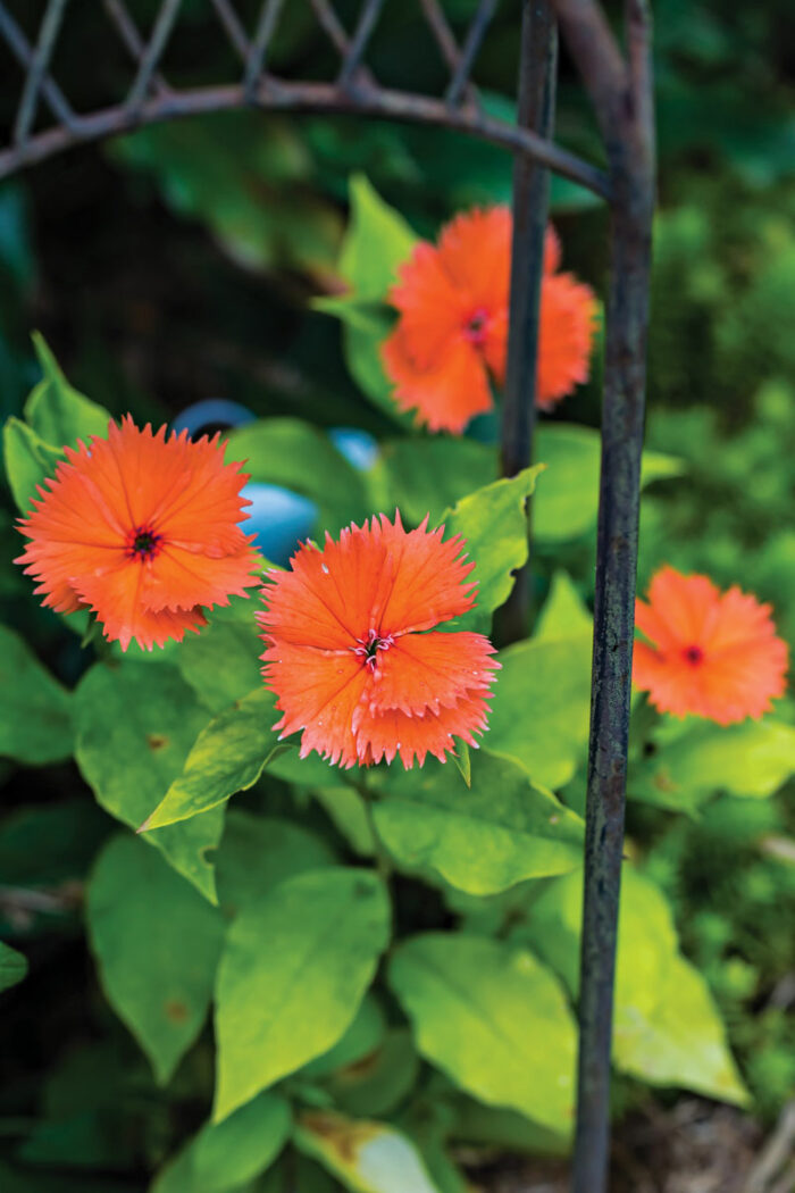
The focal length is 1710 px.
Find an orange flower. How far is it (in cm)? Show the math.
Position in the image: (377, 647)
Opposite edges: (351, 527), (406, 766)
Apparent size = √((406 - 351)² + (766 - 527)²) = 245 px
Physical size ≈ 5.1 cm
Depth = focal length · physical size / apparent size = 1710 · 5.1 / 245 = 35.6 cm
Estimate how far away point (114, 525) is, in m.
0.369
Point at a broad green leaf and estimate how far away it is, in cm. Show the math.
Position in the image: (151, 949)
Opposite edges: (125, 836), (170, 1075)
Apparent size = √((170 - 125)² + (1075 - 836)²) = 243 px
Physical size ≈ 6.5 cm
Depth = focal length · physical size / apparent size = 1710 · 6.5 / 243 = 45.7 cm
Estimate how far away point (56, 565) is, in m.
0.365
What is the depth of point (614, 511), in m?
0.360
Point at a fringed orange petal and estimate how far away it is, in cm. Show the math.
Position in the image: (419, 732)
Opposite edges: (357, 745), (486, 717)
Apparent size = √((486 - 357)² + (745 - 717)²) = 132 px
Physical size ≈ 2.7 cm
Depth = focal length · physical size / apparent size = 1710 · 2.7 / 132 = 35.0 cm
